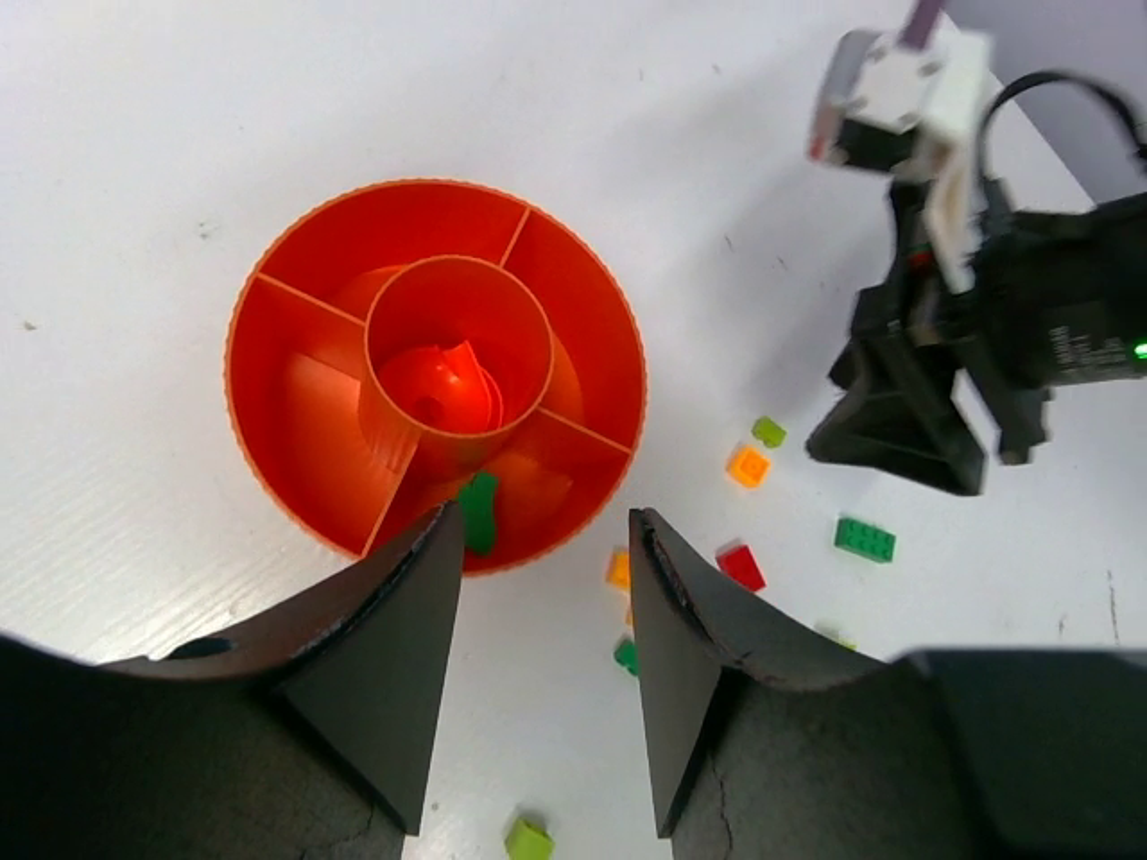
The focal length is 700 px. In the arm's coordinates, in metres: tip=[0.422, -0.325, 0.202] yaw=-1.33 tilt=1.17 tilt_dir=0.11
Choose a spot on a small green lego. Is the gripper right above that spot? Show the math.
Small green lego: pixel (771, 434)
Going straight down, the gripper lands at: (473, 559)
Error right in the image ~ 0.172 m
Error up in the image ~ 0.081 m
Image right, in the arm's axes = (cos(yaw), sin(yaw)) = (cos(-1.33), sin(-1.33)) = (0.238, -0.971)
Image up, in the arm's axes = (-sin(yaw), cos(yaw)) = (0.971, 0.238)
Move = error right * image right + error up * image up = 0.172 * (0.238, -0.971) + 0.081 * (0.971, 0.238) = (0.120, -0.148) m
Goal = tip + move = (0.422, -0.325) + (0.120, -0.148) = (0.542, -0.473) m
Length of the move = sqrt(0.120**2 + (-0.148)**2) = 0.191 m
Lined up (within 0.02 m)? 0.191 >= 0.02, so no
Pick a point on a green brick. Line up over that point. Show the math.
Green brick: pixel (862, 538)
Going straight down, the gripper lands at: (473, 559)
Error right in the image ~ 0.227 m
Error up in the image ~ 0.026 m
Image right, in the arm's axes = (cos(yaw), sin(yaw)) = (cos(-1.33), sin(-1.33)) = (0.238, -0.971)
Image up, in the arm's axes = (-sin(yaw), cos(yaw)) = (0.971, 0.238)
Move = error right * image right + error up * image up = 0.227 * (0.238, -0.971) + 0.026 * (0.971, 0.238) = (0.079, -0.214) m
Goal = tip + move = (0.422, -0.325) + (0.079, -0.214) = (0.501, -0.539) m
Length of the move = sqrt(0.079**2 + (-0.214)**2) = 0.228 m
Already lined up (within 0.02 m)? 0.228 >= 0.02, so no
